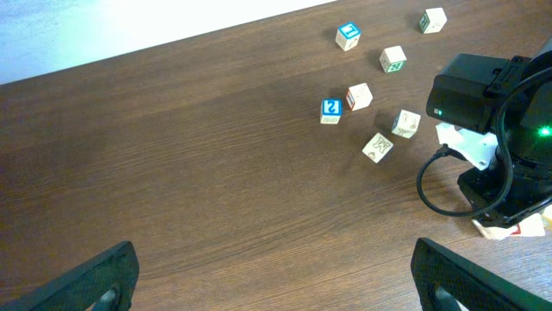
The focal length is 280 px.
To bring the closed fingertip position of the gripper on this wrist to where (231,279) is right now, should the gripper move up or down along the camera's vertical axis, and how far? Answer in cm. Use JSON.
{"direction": "down", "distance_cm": 14.2}

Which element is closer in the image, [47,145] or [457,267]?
[457,267]

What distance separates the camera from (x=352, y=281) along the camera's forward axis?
39.2cm

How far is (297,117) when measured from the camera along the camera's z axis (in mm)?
479

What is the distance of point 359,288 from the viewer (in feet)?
1.275

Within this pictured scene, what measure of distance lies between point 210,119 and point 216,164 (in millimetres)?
83

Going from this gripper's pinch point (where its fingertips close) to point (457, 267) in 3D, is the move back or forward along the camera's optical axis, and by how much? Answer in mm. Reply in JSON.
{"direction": "back", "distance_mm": 21}

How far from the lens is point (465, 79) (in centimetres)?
26.2

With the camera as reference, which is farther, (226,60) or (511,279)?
(226,60)

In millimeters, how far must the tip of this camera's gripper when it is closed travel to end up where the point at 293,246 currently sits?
331

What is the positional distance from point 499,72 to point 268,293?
370mm

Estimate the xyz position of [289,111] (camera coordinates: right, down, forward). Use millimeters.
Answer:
(22, -78, 483)

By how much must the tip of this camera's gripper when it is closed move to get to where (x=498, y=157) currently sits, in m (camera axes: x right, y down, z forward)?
(0.236, -0.032, 0.199)

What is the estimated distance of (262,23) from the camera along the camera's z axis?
21.62 inches

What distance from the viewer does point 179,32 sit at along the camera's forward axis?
531 millimetres

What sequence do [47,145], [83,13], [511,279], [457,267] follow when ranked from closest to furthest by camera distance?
1. [457,267]
2. [511,279]
3. [83,13]
4. [47,145]

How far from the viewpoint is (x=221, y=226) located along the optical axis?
423 mm

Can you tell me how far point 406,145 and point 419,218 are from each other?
11.6 centimetres

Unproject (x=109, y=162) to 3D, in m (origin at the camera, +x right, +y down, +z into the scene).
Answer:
(-0.277, 0.011, 0.463)

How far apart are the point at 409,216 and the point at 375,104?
19.3 centimetres

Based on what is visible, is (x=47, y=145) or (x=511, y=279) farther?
(x=47, y=145)

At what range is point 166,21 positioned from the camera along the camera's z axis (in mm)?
502

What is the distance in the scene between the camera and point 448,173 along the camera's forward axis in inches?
17.23

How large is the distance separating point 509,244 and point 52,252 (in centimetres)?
67.6

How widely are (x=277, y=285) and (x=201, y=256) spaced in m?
0.118

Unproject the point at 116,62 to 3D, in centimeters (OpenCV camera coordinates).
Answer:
(-30.5, -17.9, 53.1)

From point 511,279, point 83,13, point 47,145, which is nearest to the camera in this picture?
point 511,279
